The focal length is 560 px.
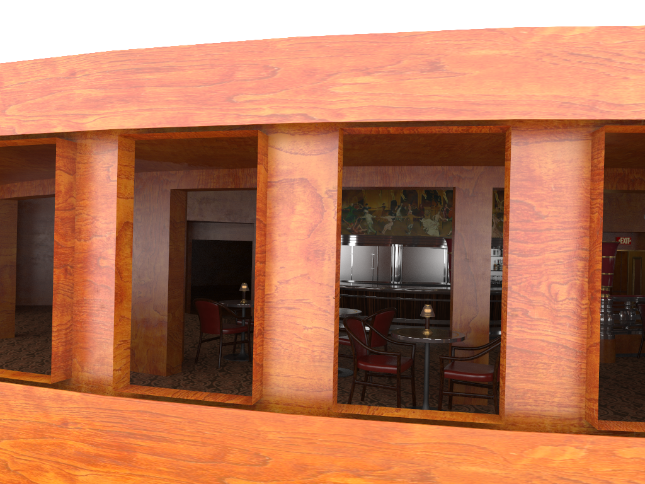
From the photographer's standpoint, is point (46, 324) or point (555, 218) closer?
point (555, 218)

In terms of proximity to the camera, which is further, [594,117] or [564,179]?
[564,179]

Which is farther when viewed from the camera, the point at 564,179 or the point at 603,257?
the point at 603,257

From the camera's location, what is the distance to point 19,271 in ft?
41.4

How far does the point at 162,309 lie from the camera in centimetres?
615

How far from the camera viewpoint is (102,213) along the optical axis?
3348mm

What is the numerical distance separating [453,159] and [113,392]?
3324 mm

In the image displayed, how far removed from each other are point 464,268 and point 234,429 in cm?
309

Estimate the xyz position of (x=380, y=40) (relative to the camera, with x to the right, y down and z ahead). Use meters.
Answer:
(0.28, -1.03, 2.73)

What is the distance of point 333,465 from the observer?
277 centimetres

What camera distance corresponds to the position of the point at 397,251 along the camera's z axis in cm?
1477

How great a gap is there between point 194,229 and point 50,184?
768 cm

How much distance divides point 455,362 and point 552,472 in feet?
7.78

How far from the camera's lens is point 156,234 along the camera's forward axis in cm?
619

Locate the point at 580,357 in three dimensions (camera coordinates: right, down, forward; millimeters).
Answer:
(1293, 537, 2800)

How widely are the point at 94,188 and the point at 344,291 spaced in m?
9.43

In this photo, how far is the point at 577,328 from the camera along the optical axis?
110 inches

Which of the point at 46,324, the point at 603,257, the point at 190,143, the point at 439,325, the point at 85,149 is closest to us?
the point at 85,149

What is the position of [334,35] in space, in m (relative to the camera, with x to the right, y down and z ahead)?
(0.06, -1.06, 2.77)

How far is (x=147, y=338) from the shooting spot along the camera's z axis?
245 inches

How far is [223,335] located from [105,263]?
5.83m

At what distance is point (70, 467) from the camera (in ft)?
10.3

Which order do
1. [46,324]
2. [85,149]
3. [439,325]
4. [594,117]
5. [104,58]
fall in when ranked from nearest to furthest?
[594,117] → [104,58] → [85,149] → [46,324] → [439,325]
